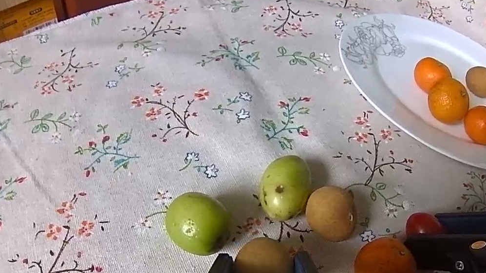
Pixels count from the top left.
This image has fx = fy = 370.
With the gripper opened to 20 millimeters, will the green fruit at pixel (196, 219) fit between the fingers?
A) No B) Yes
A) No
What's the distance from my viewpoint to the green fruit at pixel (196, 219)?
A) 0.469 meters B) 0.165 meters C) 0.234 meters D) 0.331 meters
B) 0.165 meters
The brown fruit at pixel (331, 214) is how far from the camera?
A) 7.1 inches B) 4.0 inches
A) 7.1 inches
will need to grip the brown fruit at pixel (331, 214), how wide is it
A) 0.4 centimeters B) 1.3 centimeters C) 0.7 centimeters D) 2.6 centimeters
D) 2.6 centimeters
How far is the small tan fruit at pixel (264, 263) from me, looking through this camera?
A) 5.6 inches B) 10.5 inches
A) 5.6 inches
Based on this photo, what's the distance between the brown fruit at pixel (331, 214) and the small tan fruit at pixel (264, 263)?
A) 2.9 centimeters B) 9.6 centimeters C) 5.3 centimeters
C) 5.3 centimeters
